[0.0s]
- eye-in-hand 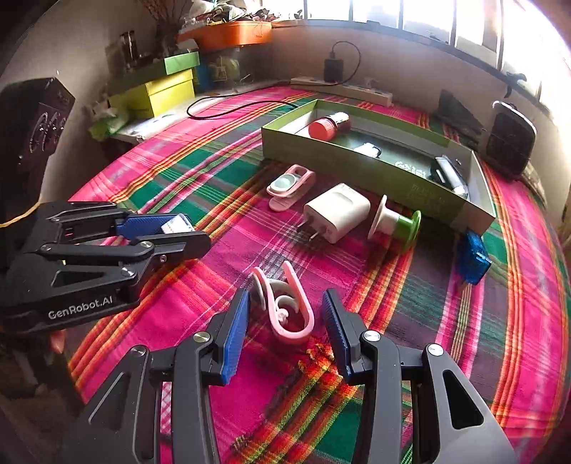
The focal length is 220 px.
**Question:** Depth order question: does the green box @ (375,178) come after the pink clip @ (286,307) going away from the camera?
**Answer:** yes

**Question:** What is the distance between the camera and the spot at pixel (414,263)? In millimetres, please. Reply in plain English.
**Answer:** The spot at pixel (414,263) has a depth from the camera of 140 mm.

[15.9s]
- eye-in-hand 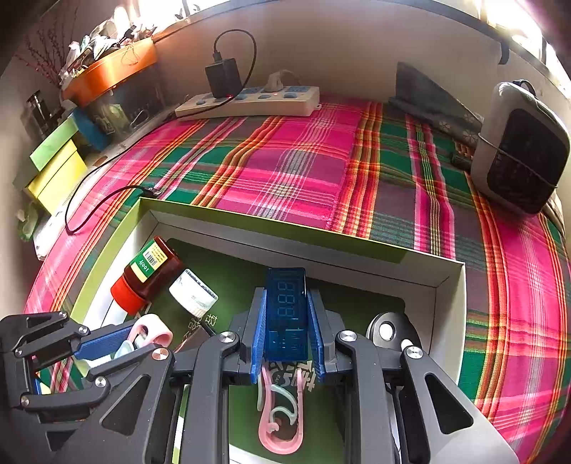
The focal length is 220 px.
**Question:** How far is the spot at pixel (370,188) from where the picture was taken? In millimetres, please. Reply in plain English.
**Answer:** Looking through the camera, the spot at pixel (370,188) is about 178 mm away.

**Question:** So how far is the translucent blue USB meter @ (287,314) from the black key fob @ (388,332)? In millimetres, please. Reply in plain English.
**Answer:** The straight-line distance between the translucent blue USB meter @ (287,314) and the black key fob @ (388,332) is 54 mm.

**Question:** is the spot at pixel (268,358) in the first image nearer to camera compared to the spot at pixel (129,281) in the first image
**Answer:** no

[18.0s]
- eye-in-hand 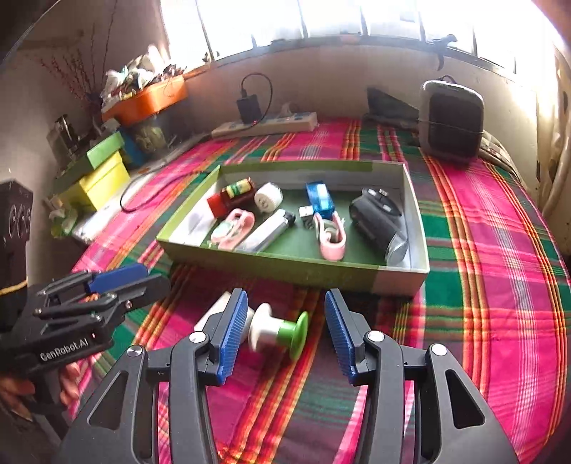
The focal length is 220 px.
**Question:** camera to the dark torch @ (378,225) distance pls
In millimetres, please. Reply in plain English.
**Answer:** From where the picture was taken, the dark torch @ (378,225) is about 168 mm away.

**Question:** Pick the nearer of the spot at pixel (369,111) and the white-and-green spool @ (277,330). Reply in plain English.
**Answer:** Comparing the spot at pixel (369,111) and the white-and-green spool @ (277,330), the smaller distance from the camera belongs to the white-and-green spool @ (277,330).

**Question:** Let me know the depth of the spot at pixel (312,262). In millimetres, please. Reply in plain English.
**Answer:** Measured from the camera, the spot at pixel (312,262) is 146 mm away.

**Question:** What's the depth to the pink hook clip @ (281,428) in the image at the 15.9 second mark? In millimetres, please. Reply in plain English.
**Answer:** From the lens, the pink hook clip @ (281,428) in the image at the 15.9 second mark is about 80 mm away.

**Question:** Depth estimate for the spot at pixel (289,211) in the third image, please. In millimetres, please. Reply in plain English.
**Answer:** Along the camera's viewing axis, the spot at pixel (289,211) in the third image is 240 mm out.

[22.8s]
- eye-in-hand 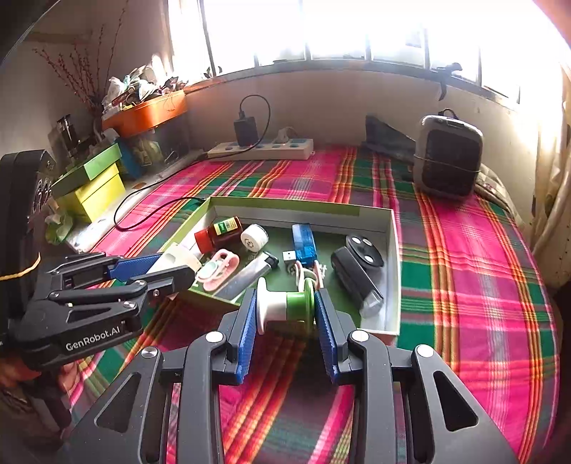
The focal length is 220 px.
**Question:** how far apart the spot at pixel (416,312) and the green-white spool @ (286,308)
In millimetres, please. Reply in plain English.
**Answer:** From the spot at pixel (416,312) to the green-white spool @ (286,308) it is 138 mm.

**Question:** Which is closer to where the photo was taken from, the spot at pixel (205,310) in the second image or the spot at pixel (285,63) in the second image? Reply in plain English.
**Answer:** Measured from the camera, the closer of the spot at pixel (205,310) in the second image and the spot at pixel (285,63) in the second image is the spot at pixel (205,310) in the second image.

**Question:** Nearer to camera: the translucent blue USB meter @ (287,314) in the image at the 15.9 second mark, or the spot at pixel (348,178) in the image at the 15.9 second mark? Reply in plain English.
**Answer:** Depth-wise, of the translucent blue USB meter @ (287,314) in the image at the 15.9 second mark and the spot at pixel (348,178) in the image at the 15.9 second mark, the nearer is the translucent blue USB meter @ (287,314) in the image at the 15.9 second mark.

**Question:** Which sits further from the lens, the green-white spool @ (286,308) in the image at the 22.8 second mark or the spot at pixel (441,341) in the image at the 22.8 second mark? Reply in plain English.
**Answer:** Ranking the spot at pixel (441,341) in the image at the 22.8 second mark and the green-white spool @ (286,308) in the image at the 22.8 second mark by depth, the farther comes out as the spot at pixel (441,341) in the image at the 22.8 second mark.

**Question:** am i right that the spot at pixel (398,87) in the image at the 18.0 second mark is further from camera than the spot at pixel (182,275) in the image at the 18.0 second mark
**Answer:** yes

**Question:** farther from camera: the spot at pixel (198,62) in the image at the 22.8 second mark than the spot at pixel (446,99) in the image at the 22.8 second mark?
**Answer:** yes

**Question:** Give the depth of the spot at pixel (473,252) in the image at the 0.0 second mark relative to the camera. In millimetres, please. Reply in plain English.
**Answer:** Along the camera's viewing axis, the spot at pixel (473,252) in the image at the 0.0 second mark is 110 mm out.

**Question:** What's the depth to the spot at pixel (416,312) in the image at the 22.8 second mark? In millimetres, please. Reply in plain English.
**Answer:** From the lens, the spot at pixel (416,312) in the image at the 22.8 second mark is about 169 mm away.

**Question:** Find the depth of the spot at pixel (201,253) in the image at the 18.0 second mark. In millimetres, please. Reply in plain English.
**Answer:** The spot at pixel (201,253) in the image at the 18.0 second mark lies at roughly 183 mm from the camera.

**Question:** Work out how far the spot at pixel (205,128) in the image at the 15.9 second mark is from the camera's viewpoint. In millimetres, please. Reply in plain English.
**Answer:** The spot at pixel (205,128) in the image at the 15.9 second mark sits 294 mm from the camera.

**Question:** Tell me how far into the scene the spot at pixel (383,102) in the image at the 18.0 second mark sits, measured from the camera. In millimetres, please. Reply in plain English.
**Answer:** The spot at pixel (383,102) in the image at the 18.0 second mark lies at roughly 384 mm from the camera.

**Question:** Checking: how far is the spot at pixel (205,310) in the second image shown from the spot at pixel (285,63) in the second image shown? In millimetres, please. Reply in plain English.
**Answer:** The spot at pixel (205,310) in the second image shown and the spot at pixel (285,63) in the second image shown are 397 mm apart.

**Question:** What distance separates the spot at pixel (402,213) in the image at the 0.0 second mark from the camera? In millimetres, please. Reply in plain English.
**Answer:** The estimated depth of the spot at pixel (402,213) in the image at the 0.0 second mark from the camera is 171 mm.

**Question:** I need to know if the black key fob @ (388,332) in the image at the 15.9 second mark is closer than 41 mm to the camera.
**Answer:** no

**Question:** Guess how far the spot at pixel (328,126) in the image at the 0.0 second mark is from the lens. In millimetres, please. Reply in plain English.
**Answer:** Seen from the camera, the spot at pixel (328,126) in the image at the 0.0 second mark lies at a depth of 221 mm.

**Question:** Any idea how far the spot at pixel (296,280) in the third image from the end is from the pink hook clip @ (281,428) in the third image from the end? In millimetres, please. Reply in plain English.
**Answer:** The segment joining the spot at pixel (296,280) in the third image from the end and the pink hook clip @ (281,428) in the third image from the end has a length of 83 mm.

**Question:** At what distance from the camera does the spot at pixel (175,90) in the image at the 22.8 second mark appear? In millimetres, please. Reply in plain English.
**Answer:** The camera depth at the spot at pixel (175,90) in the image at the 22.8 second mark is 455 mm.

